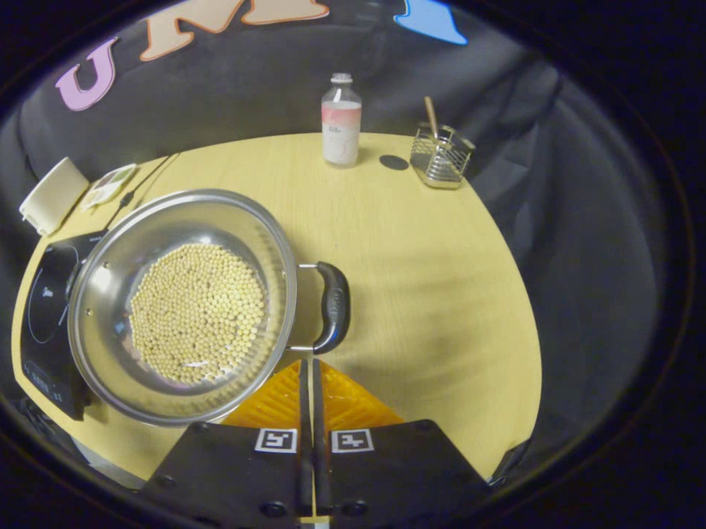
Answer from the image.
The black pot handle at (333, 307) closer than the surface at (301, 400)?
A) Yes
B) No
B
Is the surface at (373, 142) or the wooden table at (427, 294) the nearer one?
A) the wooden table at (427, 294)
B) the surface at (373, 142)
A
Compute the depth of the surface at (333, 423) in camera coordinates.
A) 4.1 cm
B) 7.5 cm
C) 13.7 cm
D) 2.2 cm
B
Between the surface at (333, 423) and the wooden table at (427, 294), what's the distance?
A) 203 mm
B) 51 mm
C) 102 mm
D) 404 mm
A
